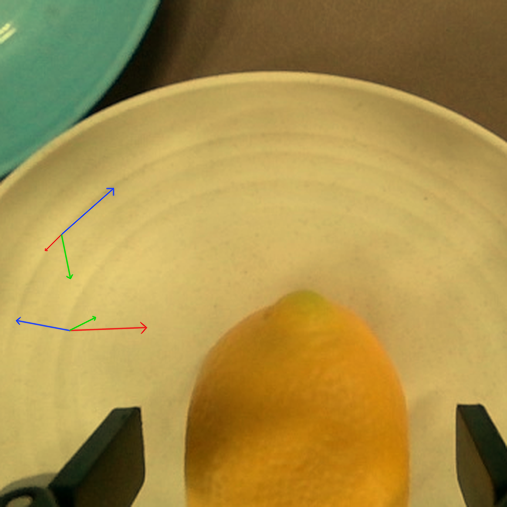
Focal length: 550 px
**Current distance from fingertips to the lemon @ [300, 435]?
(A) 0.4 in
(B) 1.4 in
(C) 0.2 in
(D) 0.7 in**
(B)

